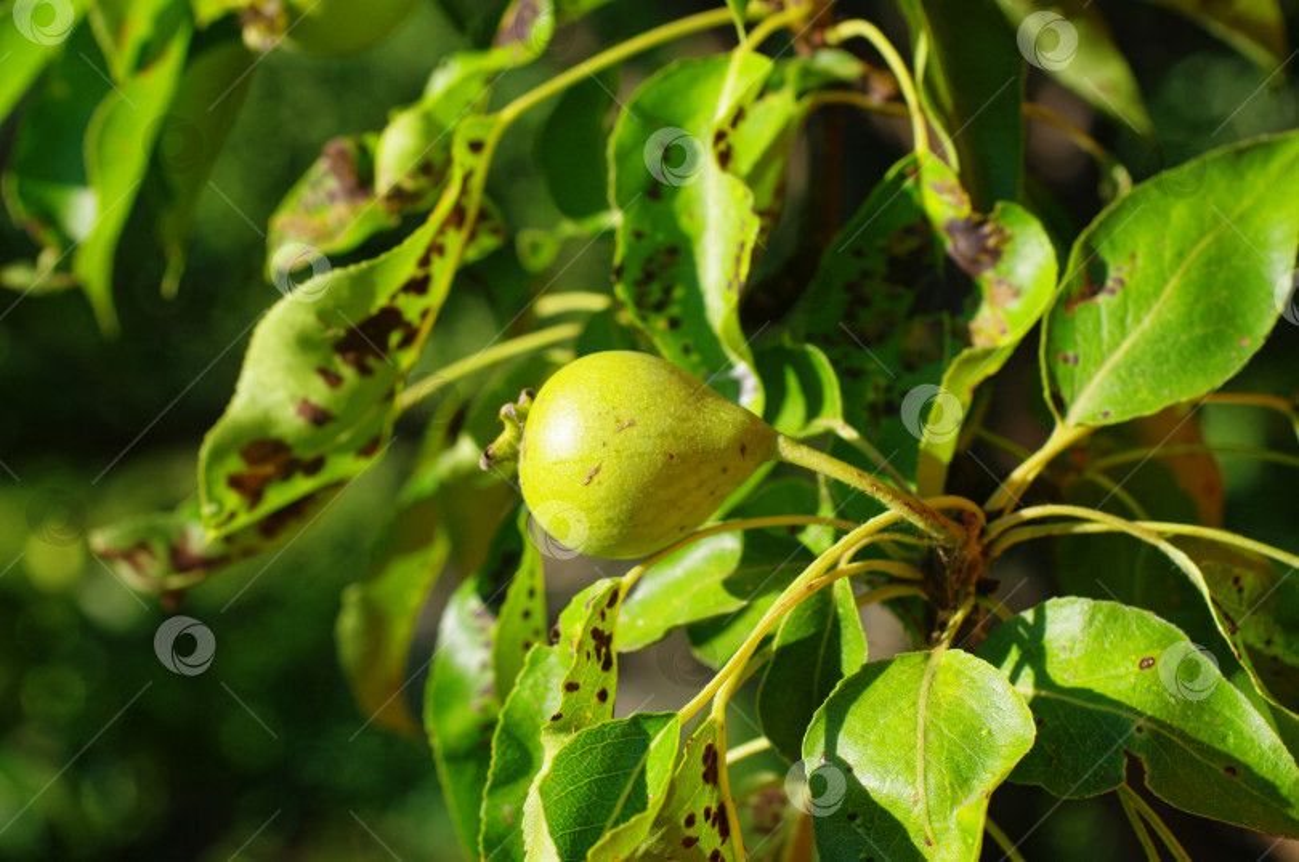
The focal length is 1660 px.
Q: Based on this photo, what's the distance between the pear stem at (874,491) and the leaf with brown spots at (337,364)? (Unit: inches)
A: 3.7 in.
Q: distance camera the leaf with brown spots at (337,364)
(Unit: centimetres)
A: 27.6 cm.
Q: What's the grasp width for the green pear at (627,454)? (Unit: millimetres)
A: 28 mm.
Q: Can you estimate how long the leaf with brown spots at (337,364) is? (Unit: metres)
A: 0.084 m.
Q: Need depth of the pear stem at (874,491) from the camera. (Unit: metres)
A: 0.236 m.
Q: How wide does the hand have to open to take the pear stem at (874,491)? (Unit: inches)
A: 0.1 in.
